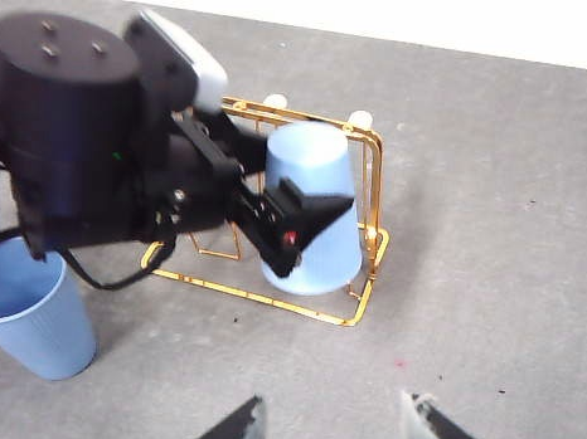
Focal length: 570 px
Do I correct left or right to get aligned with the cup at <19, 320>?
Should be left.
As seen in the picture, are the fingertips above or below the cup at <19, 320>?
In the picture, the fingertips are below the cup at <19, 320>.
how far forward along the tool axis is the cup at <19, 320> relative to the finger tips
25.5 cm along the approach axis.
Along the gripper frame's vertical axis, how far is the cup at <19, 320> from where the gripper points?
Move the gripper 8.6 cm down.
